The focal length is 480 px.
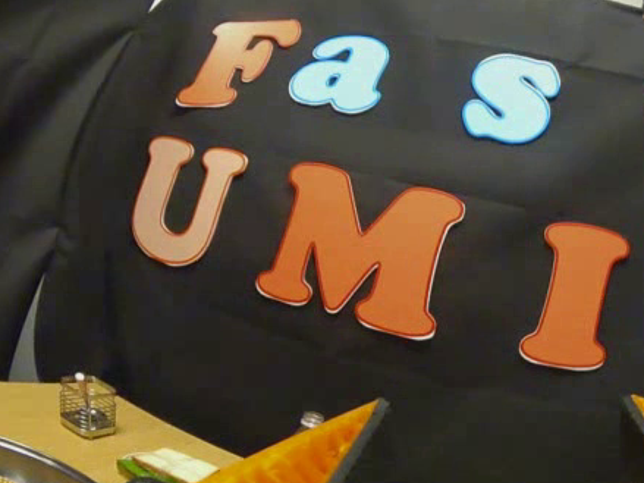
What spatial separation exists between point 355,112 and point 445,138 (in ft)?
0.597

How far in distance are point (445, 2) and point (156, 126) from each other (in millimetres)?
712

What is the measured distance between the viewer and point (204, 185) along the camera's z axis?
915 millimetres

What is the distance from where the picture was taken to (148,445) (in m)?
0.766

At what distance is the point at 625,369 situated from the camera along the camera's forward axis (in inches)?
25.25

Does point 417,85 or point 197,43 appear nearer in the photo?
point 417,85

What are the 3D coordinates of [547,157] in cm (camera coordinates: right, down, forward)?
(37.6, -16.0, 72.0)

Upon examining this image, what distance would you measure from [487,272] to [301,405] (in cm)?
42.5

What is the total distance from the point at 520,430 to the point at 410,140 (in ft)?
1.972

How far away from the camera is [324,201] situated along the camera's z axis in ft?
2.682

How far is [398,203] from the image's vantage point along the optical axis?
30.69 inches

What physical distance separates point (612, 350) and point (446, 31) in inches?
29.92

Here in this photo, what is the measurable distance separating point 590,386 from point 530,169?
1.426 ft

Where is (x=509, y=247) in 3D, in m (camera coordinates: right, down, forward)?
(0.302, 0.013, 0.724)

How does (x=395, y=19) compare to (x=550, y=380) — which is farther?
(x=395, y=19)

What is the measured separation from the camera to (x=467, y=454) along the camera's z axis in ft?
2.351

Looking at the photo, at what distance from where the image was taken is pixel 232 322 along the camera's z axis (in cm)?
85.5

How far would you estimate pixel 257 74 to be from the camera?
0.956 meters

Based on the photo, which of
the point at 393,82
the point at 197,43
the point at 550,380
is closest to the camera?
the point at 550,380

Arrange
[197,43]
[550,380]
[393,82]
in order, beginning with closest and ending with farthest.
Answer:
[550,380], [393,82], [197,43]

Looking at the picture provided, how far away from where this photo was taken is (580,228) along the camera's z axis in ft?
2.273

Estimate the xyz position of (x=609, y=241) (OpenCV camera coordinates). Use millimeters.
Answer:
(466, 7, 674)

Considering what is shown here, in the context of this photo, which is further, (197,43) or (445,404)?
(197,43)
